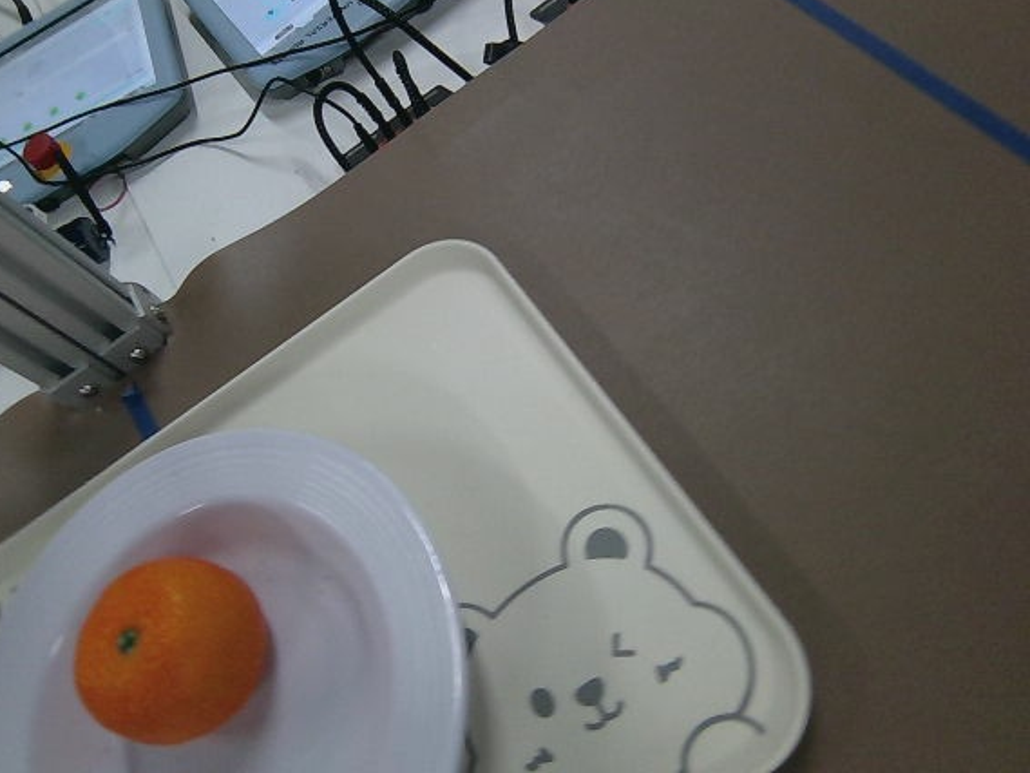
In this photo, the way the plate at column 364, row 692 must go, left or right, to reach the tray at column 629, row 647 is right.
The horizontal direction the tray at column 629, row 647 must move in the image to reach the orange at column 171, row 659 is left.
